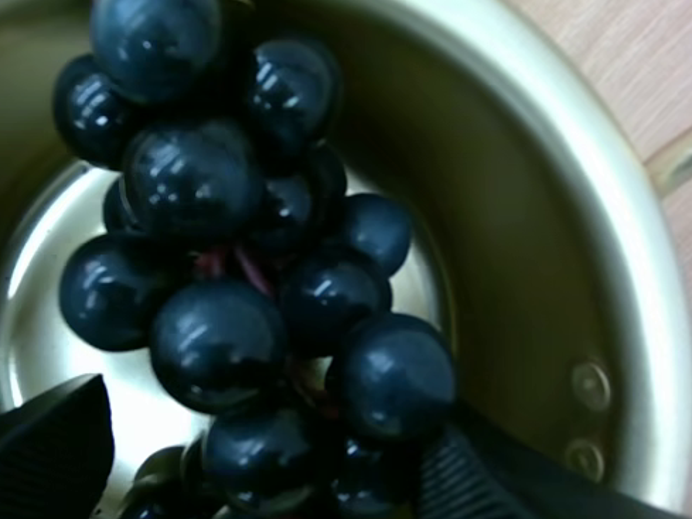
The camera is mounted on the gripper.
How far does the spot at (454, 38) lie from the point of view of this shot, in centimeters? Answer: 8.7
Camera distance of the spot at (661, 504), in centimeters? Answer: 9.8
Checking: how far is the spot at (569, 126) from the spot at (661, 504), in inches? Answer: 2.6
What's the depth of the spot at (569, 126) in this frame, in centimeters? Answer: 8.9
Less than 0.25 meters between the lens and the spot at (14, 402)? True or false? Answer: true
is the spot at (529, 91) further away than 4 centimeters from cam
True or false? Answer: true
